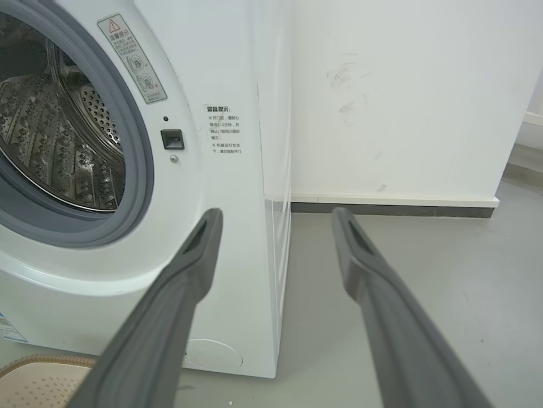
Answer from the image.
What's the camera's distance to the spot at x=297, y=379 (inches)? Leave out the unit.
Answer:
21.0
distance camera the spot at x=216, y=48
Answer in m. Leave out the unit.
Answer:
0.228
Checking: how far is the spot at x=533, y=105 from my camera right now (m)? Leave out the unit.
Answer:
1.141
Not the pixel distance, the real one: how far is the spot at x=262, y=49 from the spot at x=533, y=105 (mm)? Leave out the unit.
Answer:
1468
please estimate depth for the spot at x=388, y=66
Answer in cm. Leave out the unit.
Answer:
73.4
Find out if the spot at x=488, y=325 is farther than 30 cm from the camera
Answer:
yes
